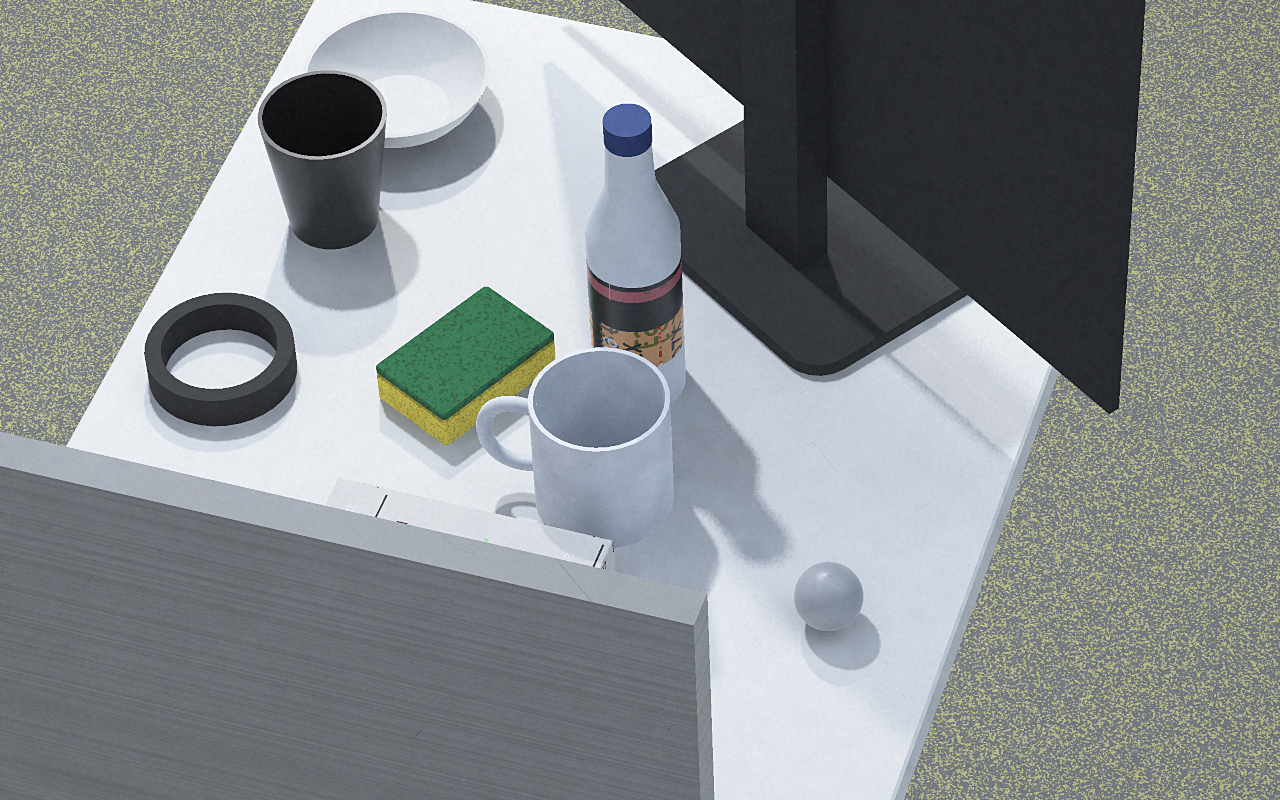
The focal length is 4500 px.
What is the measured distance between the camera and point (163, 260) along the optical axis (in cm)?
393.9

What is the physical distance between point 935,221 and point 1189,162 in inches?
46.64

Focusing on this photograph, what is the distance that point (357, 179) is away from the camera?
295.9 centimetres

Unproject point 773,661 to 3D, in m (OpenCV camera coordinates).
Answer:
(0.082, 0.160, 2.752)

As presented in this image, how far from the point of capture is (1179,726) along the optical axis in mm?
3546

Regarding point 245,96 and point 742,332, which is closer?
point 742,332

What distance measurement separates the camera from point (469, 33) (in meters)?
3.094

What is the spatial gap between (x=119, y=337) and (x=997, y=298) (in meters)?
1.252

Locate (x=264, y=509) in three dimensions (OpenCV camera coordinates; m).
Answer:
(-0.172, 0.050, 2.060)

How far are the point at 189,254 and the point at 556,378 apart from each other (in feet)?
1.076

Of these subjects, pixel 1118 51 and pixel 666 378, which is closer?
pixel 1118 51

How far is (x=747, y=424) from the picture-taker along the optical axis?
288.7cm

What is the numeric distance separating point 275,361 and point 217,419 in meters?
0.053

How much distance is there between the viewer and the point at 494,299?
2.929 meters

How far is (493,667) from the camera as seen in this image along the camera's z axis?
2.073 m

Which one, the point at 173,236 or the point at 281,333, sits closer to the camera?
the point at 281,333

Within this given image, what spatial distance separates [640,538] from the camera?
282.2 cm

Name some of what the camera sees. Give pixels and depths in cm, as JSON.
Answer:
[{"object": "ball", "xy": [828, 596], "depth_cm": 273.7}, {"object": "monitor", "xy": [914, 171], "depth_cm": 282.9}]
